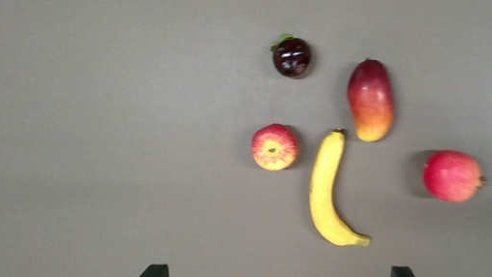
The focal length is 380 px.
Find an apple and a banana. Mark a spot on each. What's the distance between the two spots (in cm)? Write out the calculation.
Apple: pixel (275, 141), depth ~ 56.1 cm
Banana: pixel (331, 227), depth ~ 59.2 cm
Difference in the image plane ~ 15.9 cm
Depth difference = 59.2 - 56.1 = 3.1 cm
Straight-line distance = sqrt(difference in the image plane**2 + depth difference**2) = sqrt(15.9**2 + 3.1**2) = 16.2 cm
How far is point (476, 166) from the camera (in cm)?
53.7
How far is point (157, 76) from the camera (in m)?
0.642
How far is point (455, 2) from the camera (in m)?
0.574
